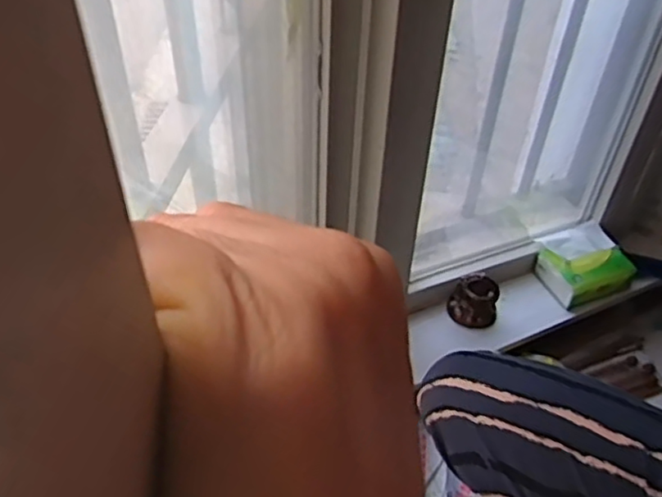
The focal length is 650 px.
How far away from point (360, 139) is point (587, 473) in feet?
1.324

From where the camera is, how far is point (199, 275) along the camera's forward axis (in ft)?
0.291

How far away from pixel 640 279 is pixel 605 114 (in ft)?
0.930

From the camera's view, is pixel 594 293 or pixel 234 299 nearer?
pixel 234 299

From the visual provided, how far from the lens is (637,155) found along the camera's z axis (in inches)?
43.87

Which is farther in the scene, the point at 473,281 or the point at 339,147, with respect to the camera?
the point at 473,281

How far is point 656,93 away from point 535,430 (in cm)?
65.3

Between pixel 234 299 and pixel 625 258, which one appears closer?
pixel 234 299

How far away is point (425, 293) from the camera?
1.048 meters

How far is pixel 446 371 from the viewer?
0.724 m

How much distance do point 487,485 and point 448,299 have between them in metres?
0.414

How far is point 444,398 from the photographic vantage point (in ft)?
2.323

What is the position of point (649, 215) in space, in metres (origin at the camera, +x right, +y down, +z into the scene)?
(0.580, -0.060, 1.185)

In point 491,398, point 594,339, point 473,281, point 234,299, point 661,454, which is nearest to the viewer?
point 234,299

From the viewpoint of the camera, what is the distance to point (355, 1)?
0.597m

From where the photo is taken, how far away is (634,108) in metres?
1.059

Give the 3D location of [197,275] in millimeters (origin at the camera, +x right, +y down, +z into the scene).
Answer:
(-18, 4, 88)

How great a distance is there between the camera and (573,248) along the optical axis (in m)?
1.076

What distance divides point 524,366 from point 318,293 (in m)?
0.659

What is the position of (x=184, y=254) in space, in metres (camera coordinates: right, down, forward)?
(-0.021, 0.001, 0.092)

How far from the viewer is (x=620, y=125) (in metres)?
1.084

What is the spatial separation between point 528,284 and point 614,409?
1.463 ft

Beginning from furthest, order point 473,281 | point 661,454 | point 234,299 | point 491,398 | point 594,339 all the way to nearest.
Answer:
1. point 594,339
2. point 473,281
3. point 491,398
4. point 661,454
5. point 234,299
